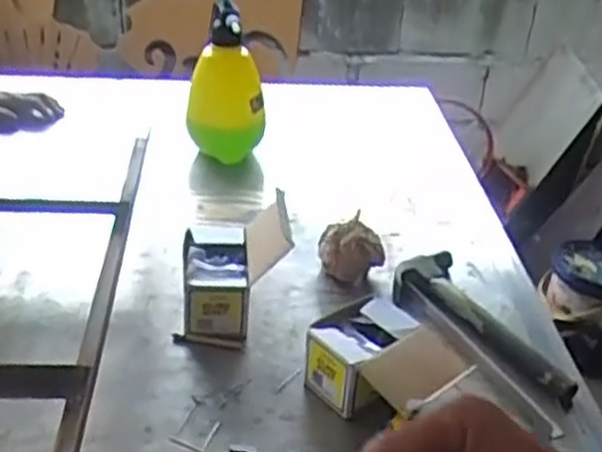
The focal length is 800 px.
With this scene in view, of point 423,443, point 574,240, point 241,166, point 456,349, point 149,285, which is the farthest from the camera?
point 574,240

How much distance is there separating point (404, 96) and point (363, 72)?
3.557 feet

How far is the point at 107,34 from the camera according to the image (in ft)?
7.165

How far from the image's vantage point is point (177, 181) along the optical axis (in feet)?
4.389

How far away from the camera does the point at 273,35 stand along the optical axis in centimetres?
226.3

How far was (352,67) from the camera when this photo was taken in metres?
2.621

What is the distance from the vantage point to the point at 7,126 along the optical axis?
140.6cm

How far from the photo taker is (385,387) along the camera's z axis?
0.822 m

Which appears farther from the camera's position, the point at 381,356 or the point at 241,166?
the point at 241,166

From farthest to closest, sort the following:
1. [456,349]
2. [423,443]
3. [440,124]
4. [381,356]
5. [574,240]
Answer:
[574,240] → [440,124] → [456,349] → [381,356] → [423,443]

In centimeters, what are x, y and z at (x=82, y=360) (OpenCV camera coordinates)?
(-22.7, 14.0, 83.4)

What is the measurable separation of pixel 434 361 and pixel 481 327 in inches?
6.66

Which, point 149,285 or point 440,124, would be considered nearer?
point 149,285

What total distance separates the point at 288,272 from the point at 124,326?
9.59 inches

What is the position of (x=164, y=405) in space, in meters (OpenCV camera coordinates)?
(-0.152, 0.201, 0.894)

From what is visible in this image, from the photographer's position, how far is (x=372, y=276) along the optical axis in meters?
1.127

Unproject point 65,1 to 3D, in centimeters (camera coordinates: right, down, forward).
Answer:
(-63.4, -60.5, 215.9)

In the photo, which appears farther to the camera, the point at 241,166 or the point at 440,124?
the point at 440,124

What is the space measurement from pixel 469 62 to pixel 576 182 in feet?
2.257

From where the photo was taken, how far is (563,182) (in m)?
2.354

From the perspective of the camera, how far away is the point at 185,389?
2.998 ft

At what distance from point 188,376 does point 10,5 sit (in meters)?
1.549

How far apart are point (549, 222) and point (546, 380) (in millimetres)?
1411
